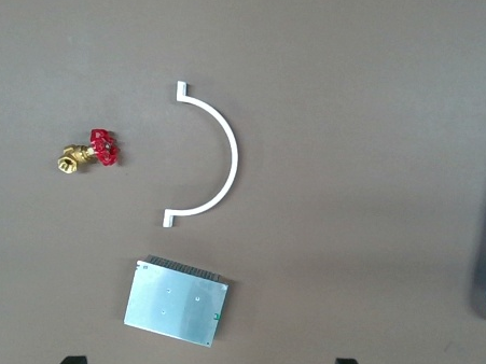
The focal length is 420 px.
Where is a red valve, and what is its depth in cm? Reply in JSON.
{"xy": [102, 143], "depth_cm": 54.8}
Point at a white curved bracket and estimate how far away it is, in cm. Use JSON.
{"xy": [182, 97], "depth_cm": 55.5}
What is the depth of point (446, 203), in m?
0.58
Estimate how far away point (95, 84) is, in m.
0.57
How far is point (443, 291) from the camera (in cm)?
60.9
